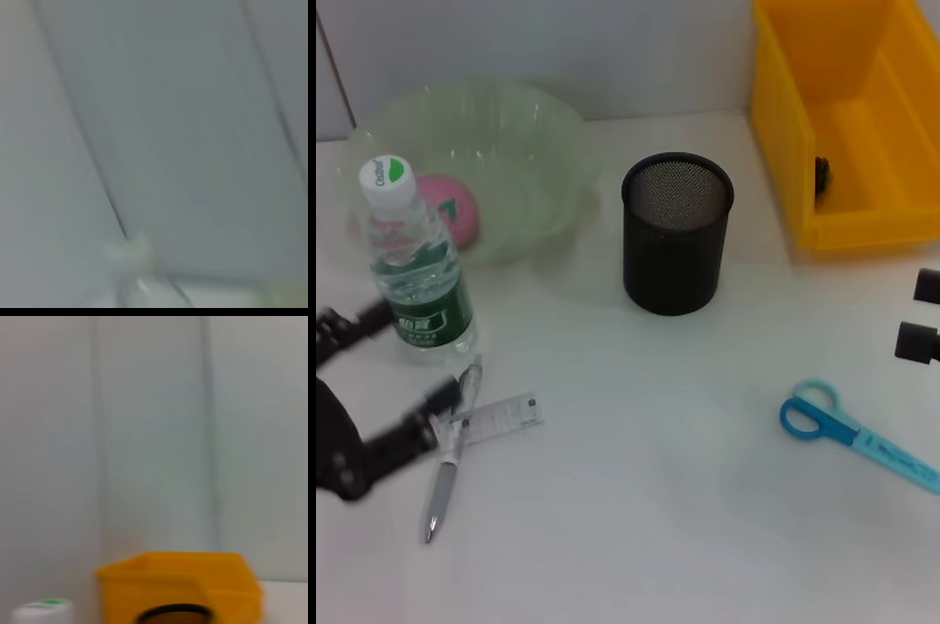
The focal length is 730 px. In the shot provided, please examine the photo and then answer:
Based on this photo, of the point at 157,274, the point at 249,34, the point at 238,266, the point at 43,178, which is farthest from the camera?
the point at 43,178

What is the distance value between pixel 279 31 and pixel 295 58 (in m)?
0.03

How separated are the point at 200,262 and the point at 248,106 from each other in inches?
10.40

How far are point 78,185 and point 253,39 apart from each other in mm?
410

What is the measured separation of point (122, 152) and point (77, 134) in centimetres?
9.6

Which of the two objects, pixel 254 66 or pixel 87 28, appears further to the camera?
pixel 87 28

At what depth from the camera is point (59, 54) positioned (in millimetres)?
969

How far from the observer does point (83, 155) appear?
1.01 meters

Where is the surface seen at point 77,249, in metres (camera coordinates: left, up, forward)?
(0.105, -0.131, 0.993)

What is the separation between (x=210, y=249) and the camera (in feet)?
2.85

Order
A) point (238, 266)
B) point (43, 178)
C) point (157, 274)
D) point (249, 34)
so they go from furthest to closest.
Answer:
point (43, 178) > point (238, 266) > point (249, 34) > point (157, 274)

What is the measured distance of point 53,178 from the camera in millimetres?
981

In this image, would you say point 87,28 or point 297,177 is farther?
point 87,28

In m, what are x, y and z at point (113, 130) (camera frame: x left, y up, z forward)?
(0.052, 0.030, 0.934)

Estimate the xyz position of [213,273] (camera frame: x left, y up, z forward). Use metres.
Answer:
(-0.072, -0.146, 0.882)

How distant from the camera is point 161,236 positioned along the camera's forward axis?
3.109 feet

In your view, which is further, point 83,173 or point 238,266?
point 83,173

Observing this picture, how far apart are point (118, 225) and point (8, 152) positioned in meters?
0.19

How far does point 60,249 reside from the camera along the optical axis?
38.54 inches

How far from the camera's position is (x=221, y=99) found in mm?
736

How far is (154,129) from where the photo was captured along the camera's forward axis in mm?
857

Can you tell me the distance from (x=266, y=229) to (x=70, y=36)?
1.185 feet

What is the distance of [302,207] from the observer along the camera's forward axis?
705 millimetres
